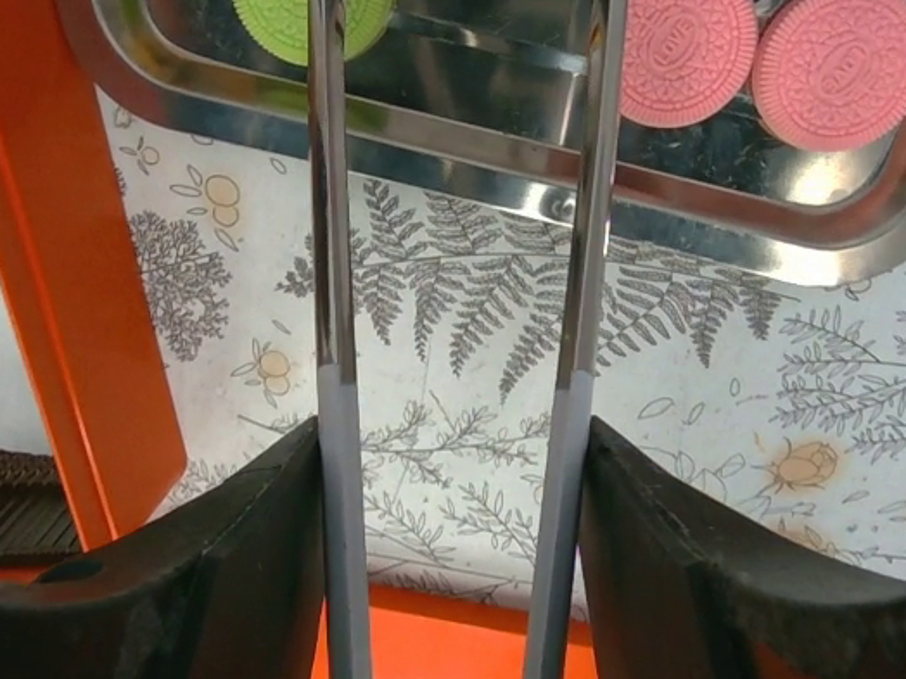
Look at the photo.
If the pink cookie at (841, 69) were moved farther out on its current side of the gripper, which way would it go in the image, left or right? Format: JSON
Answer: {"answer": "right"}
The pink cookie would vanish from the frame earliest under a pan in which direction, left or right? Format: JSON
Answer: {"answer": "left"}
